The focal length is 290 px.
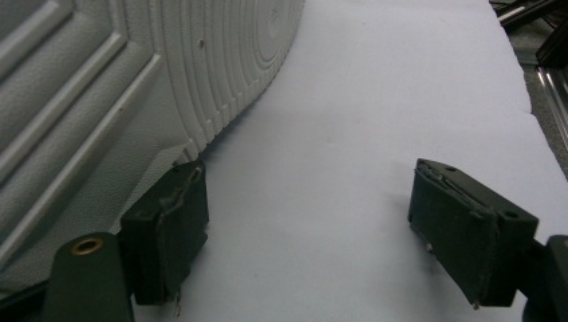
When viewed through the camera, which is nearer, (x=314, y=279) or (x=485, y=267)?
(x=485, y=267)

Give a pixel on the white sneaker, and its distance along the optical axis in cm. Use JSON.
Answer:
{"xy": [134, 86], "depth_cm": 6.7}

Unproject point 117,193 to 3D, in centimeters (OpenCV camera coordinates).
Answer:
(-4.0, 0.8, 6.9)

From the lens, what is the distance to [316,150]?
123 millimetres

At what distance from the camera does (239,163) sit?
120mm

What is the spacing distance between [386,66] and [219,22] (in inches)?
3.76

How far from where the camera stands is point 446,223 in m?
0.074

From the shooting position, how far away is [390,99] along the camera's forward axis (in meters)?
0.138

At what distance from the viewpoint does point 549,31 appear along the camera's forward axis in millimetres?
1116

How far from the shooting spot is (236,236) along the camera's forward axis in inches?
4.07

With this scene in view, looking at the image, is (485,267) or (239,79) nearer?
(485,267)

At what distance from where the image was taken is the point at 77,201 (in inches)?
2.50

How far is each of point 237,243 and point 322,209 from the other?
3.3cm

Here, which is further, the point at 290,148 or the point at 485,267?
the point at 290,148

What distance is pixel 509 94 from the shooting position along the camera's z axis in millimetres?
137

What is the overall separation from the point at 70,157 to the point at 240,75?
2.63 inches

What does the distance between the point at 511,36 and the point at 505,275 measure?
1.490 meters

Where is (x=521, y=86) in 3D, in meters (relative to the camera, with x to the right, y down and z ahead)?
(0.115, -0.036, 0.139)
